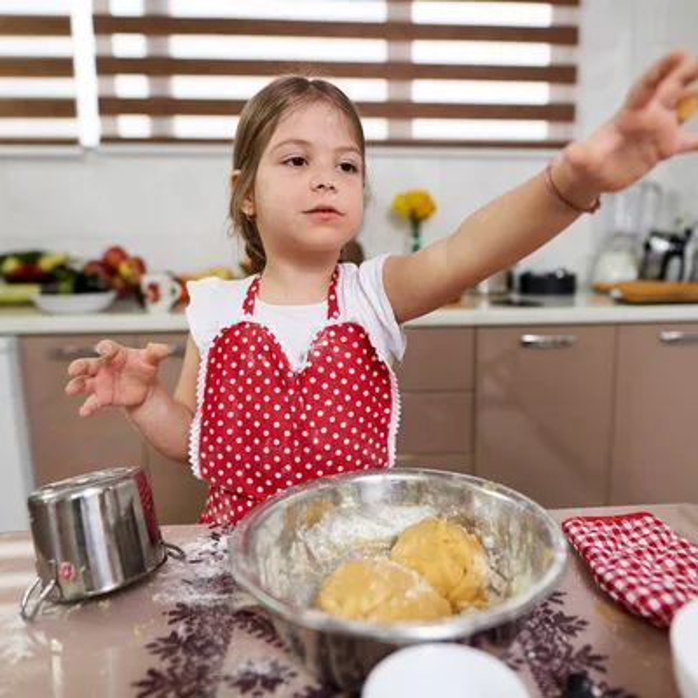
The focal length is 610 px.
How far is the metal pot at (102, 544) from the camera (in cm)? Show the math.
Opposite edges: (19, 611), (186, 552)
True size ≈ 15.4 cm
Size in the image = √((186 − 19)² + (611 − 552)²) = 177 px
Distance from the camera = focal length × true size / size in the image = 610 × 15.4 / 177 = 53.1 cm
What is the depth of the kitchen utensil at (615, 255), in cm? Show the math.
Opposite edges: (615, 232), (615, 283)
True size ≈ 17.1 cm
Size in the image = 283 − 232 = 51 px
Distance from the camera = focal length × true size / size in the image = 610 × 17.1 / 51 = 204.5 cm
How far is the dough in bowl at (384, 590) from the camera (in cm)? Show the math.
Opposite edges: (315, 604), (450, 604)
True size ≈ 10.4 cm
Size in the image = 450 − 315 = 135 px
Distance from the camera = focal length × true size / size in the image = 610 × 10.4 / 135 = 47.0 cm
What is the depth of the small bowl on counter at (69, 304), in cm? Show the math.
Opposite edges: (34, 304), (114, 301)
True size ≈ 21.9 cm
Size in the image = √((114 − 34)² + (304 − 301)²) = 80 px
Distance from the camera = focal length × true size / size in the image = 610 × 21.9 / 80 = 167.0 cm
